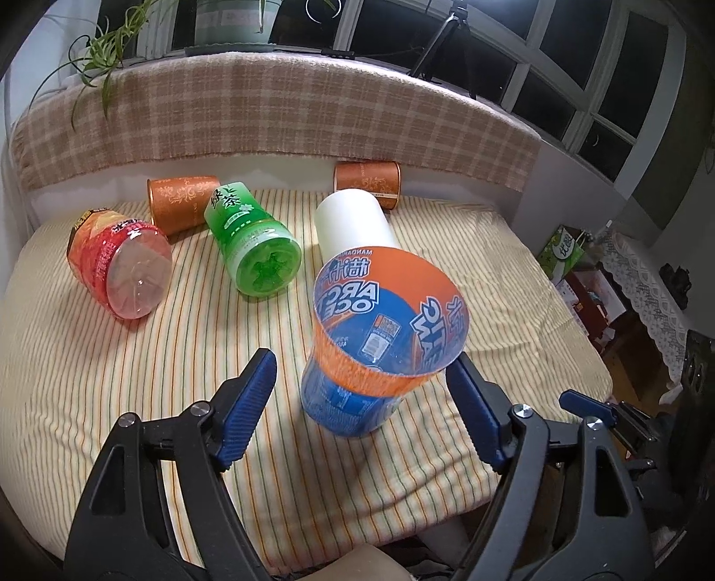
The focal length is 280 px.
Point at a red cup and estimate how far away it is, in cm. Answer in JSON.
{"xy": [121, 264], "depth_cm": 14.4}
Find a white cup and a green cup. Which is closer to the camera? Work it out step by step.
White cup: pixel (353, 219), depth ~ 23.3 cm
Green cup: pixel (255, 237), depth ~ 19.6 cm
Comparison: 19.6 < 23.3
Closer: green cup
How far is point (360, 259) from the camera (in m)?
0.13
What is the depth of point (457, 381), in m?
0.10
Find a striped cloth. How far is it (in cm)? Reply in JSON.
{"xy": [134, 380], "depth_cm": 15.1}
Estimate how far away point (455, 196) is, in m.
0.45
